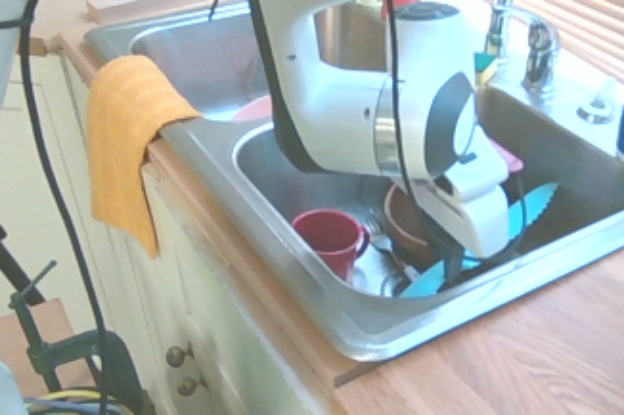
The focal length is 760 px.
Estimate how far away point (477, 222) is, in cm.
76.3
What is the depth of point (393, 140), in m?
0.65
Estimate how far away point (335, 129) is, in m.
0.68
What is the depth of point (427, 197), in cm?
85.2
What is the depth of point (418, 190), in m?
0.87
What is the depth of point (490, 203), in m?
0.77
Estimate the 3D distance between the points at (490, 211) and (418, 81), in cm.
16.9
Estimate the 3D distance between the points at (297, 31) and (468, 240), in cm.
28.8
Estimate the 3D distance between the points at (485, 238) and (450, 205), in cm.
6.1
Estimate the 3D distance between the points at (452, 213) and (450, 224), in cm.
2.0
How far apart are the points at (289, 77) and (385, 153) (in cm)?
11.3
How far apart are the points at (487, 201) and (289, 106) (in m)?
0.22
